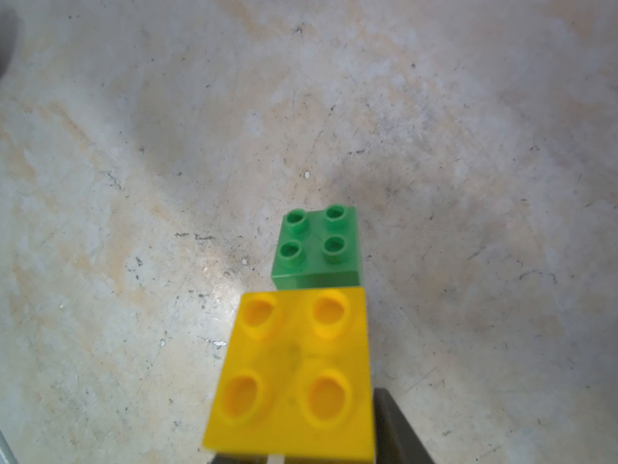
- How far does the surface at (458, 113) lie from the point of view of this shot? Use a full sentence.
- Relative to the camera, the surface at (458, 113) sits at a depth of 14.0 cm.
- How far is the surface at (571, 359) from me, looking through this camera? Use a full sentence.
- The range from the camera to the surface at (571, 359) is 11.7 cm.
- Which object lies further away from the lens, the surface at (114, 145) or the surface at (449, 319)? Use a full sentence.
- Between the surface at (114, 145) and the surface at (449, 319), the greater distance from the camera belongs to the surface at (114, 145).
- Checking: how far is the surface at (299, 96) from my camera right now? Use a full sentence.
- The scene depth at the surface at (299, 96) is 16.6 cm.
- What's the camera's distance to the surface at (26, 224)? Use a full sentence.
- The surface at (26, 224) has a depth from the camera of 22.1 cm.
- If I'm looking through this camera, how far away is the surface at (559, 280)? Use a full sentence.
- From the lens, the surface at (559, 280) is about 12.1 cm away.
